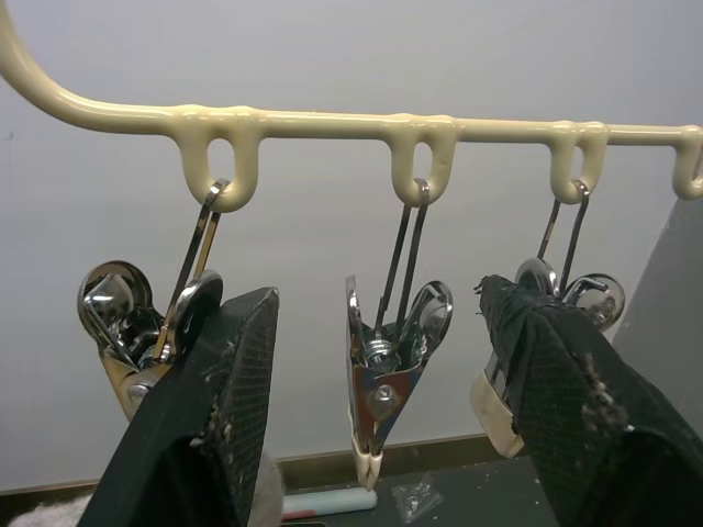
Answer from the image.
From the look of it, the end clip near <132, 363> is 95 mm from the camera.
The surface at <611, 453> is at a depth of 60 mm.
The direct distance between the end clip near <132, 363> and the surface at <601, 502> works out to 92 mm.
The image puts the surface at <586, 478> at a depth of 65 mm.
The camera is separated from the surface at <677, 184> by 179 mm.
